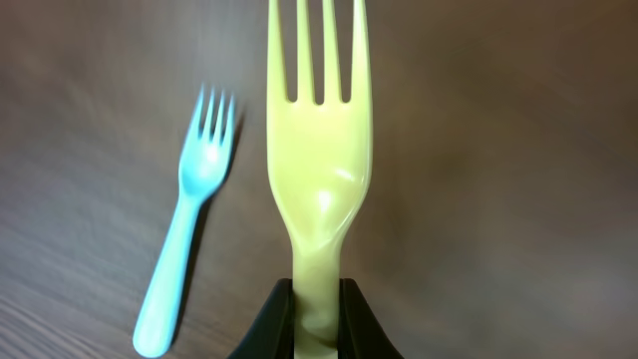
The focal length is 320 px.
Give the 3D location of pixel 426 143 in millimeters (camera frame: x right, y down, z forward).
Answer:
(58, -20, 177)

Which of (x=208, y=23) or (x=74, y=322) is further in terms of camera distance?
(x=74, y=322)

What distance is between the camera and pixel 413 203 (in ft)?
0.60

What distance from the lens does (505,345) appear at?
19.7cm

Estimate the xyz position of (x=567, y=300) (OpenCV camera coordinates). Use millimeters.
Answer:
(149, 72, 192)

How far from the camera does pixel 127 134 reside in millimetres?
174

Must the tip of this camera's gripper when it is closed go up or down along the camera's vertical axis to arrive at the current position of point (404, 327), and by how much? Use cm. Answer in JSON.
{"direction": "down", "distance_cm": 5.5}

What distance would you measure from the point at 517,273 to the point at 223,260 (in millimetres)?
172

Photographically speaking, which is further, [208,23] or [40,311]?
[40,311]

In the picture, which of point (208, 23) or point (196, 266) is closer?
point (208, 23)

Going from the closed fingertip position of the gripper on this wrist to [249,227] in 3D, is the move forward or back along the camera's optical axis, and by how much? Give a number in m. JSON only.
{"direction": "forward", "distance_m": 0.088}

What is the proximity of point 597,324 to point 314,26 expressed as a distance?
0.792ft

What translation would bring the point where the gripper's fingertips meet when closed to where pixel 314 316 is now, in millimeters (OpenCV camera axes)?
(0, 2, -10)

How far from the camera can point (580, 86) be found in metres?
0.17

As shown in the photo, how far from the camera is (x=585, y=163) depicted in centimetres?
17.9

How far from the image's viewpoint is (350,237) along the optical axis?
0.606 feet

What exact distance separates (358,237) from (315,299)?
0.10 m

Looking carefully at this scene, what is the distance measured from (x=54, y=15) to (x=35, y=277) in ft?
0.48

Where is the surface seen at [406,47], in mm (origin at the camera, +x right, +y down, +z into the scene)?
(45, -70, 169)

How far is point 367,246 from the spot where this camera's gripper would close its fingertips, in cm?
9.5

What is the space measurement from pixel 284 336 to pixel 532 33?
0.628 ft

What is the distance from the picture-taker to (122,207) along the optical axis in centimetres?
18.0

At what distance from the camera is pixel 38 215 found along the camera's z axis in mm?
180

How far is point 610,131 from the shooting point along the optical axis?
0.580 ft

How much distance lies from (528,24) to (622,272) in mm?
155
